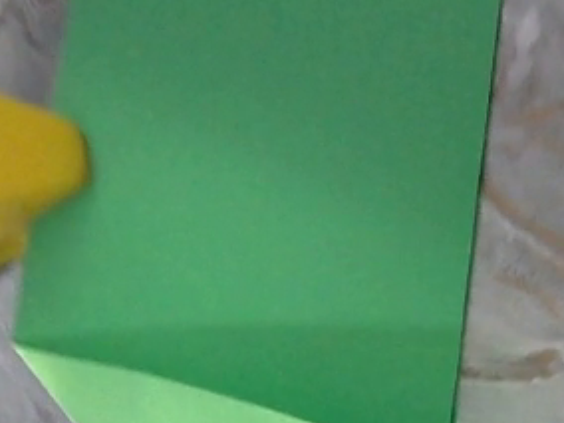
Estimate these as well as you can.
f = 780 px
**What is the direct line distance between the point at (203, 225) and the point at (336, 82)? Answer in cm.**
About 4.4 cm

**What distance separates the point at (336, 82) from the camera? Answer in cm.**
About 17.8 cm

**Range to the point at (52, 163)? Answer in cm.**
About 17.9 cm

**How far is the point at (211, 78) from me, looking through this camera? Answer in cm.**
About 18.4 cm

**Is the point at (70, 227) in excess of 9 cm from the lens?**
Yes

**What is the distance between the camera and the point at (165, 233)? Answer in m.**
About 0.181 m

